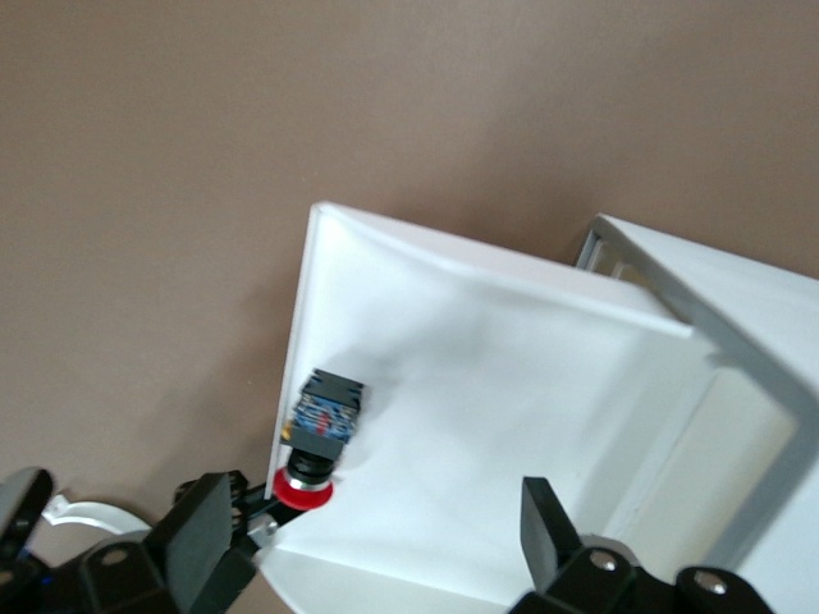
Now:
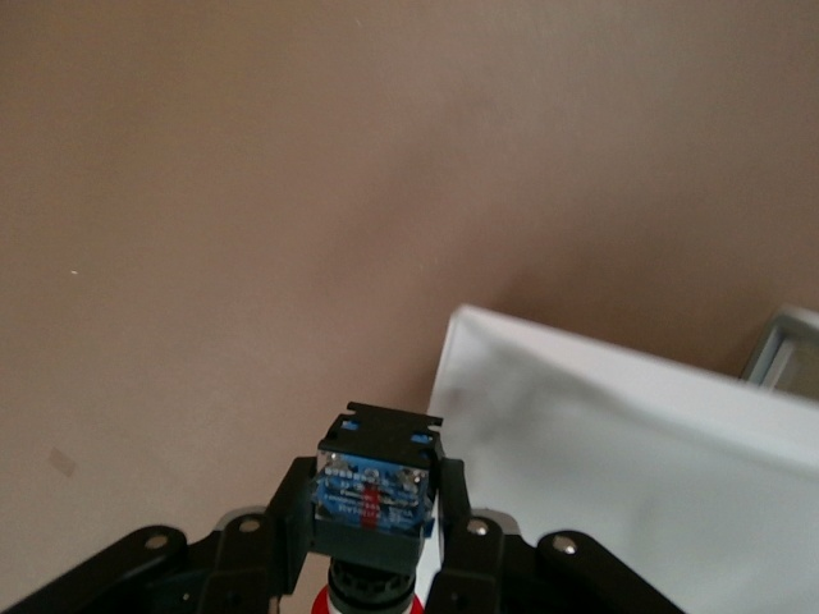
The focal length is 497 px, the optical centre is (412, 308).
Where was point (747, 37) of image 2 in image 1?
out of view
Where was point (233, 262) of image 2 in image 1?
[130, 179]
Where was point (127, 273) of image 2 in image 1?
[24, 189]
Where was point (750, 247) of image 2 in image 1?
[572, 166]
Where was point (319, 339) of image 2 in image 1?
[216, 251]
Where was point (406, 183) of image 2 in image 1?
[286, 105]
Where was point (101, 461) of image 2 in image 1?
[14, 374]
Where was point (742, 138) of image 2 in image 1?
[564, 72]
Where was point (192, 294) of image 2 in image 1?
[93, 210]
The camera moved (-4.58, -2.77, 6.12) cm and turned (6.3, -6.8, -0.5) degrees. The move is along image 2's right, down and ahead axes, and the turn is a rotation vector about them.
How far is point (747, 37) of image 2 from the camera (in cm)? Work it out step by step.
In image 1: out of view, so can't triangulate
Depth ≈ 28.0 cm
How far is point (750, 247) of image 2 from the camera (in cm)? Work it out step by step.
In image 1: (572, 166)
Lens distortion: small
Without the rotation = (572, 166) rotated by (-6.3, 6.8, 0.5) degrees = (636, 220)
Shift in x = 636 - 750 = -114 px
Pixels from centre = 636 - 412 = 224 px
Depth = (focal length * move right - pixels from centre * move ahead) / shift = (497 * (-4.58) - 224 * 6.12) / (-114) = (-2276.26 - 1370.88) / (-114) = -3647.14 / (-114) = 32.0 cm
